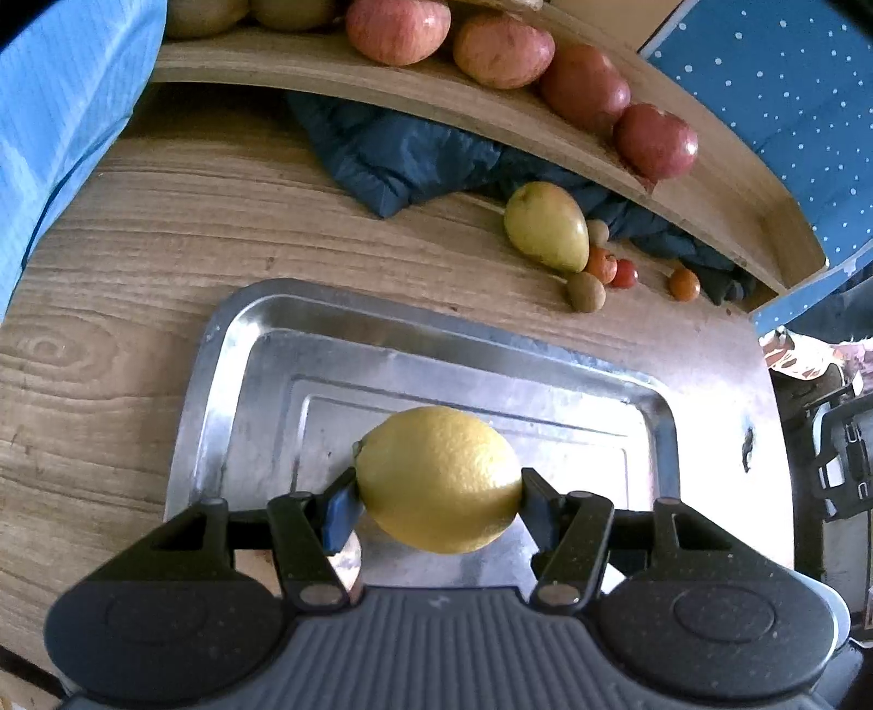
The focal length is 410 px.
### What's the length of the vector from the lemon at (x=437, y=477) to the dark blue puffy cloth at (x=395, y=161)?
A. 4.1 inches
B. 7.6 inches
B. 7.6 inches

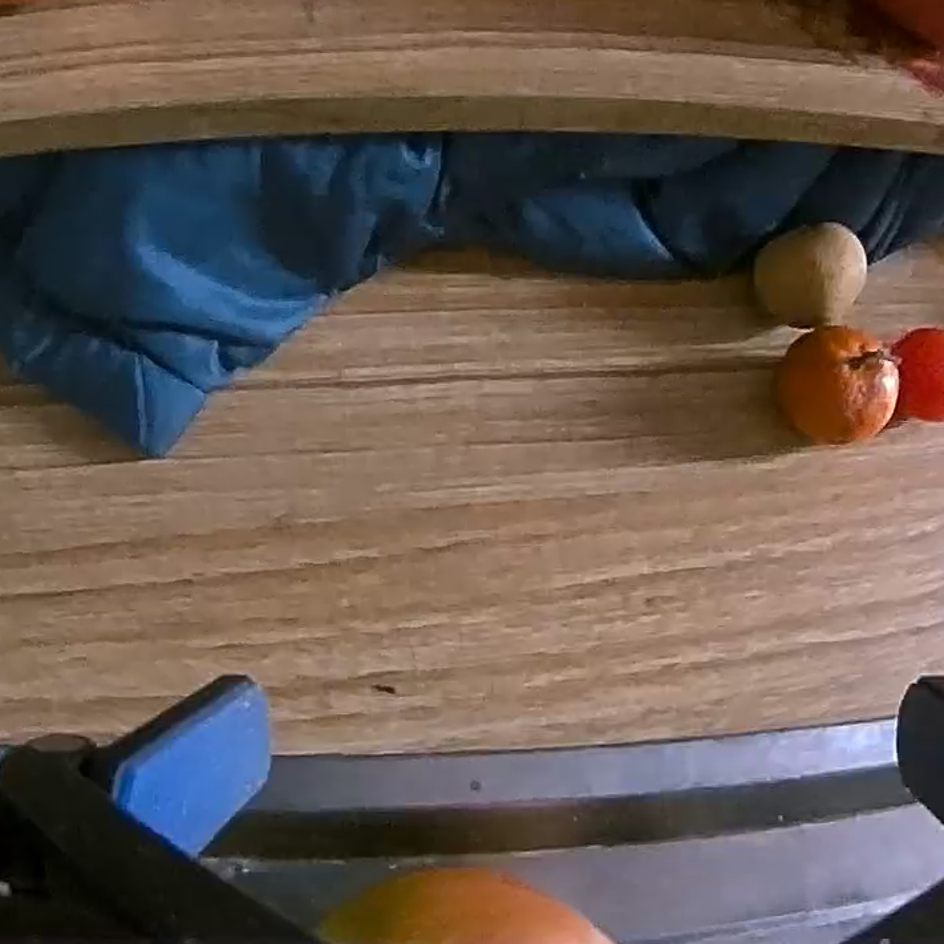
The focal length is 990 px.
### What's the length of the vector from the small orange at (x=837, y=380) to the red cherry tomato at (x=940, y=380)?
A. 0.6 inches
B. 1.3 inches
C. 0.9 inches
B. 1.3 inches

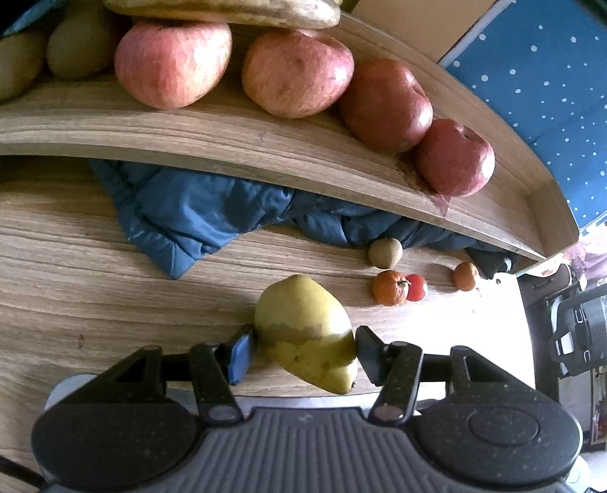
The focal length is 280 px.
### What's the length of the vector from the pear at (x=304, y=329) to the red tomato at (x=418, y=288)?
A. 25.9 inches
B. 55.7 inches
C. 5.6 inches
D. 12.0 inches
C. 5.6 inches

